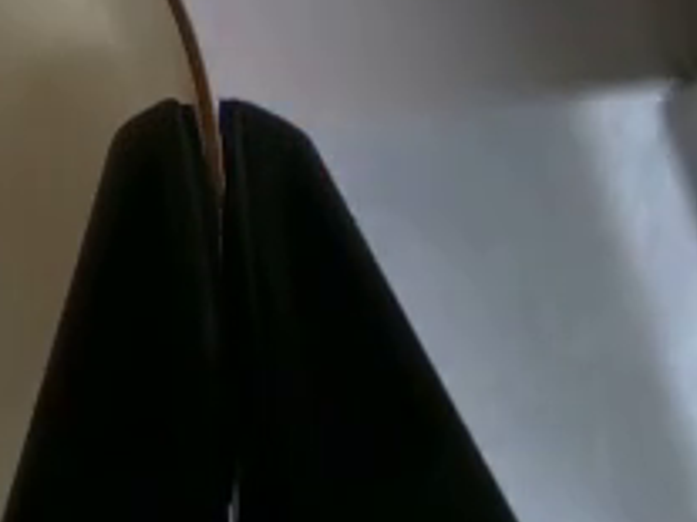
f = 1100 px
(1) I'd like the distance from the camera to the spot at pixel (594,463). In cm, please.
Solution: 59.0
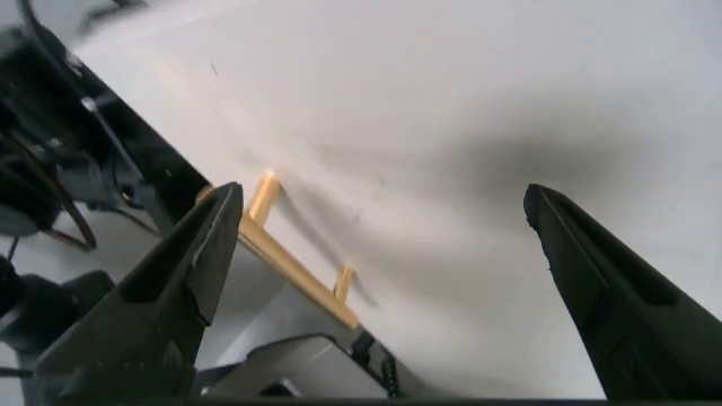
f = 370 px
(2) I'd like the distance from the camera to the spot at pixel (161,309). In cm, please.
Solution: 7.1
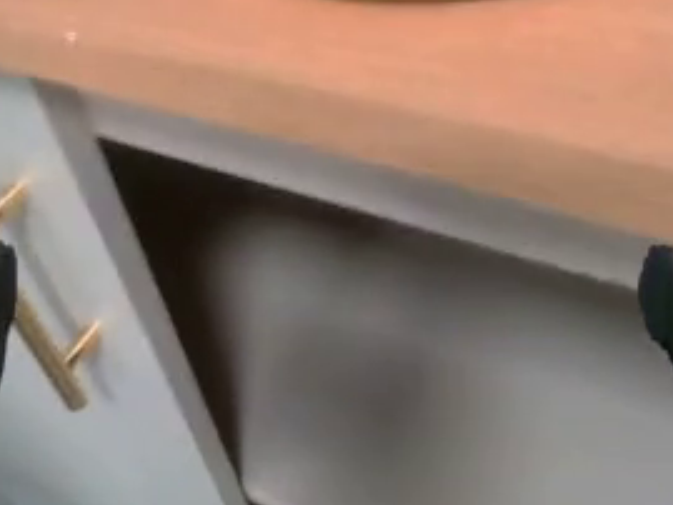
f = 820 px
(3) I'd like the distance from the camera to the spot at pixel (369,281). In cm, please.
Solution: 61.0
